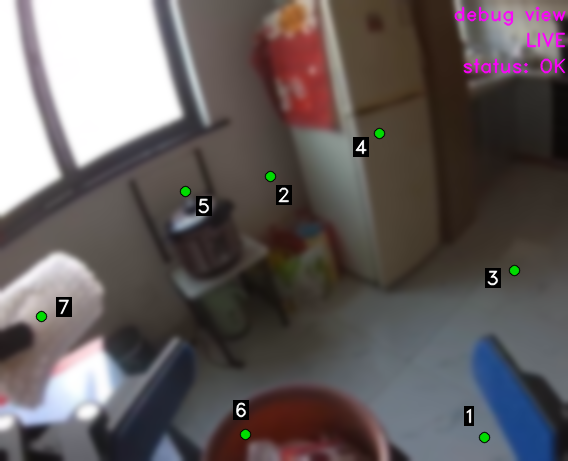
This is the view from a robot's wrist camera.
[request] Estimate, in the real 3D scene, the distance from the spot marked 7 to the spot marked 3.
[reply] Approximately 1.82 m
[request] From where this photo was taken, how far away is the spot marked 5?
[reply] Approximately 1.59 m
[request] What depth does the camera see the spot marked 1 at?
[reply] Approximately 0.82 m
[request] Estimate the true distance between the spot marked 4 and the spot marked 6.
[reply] Approximately 1.19 m
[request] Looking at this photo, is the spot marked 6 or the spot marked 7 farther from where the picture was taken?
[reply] The spot marked 6
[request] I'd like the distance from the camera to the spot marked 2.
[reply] Approximately 1.81 m
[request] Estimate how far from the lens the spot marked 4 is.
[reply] Approximately 1.31 m
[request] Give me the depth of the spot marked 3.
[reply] Approximately 1.43 m
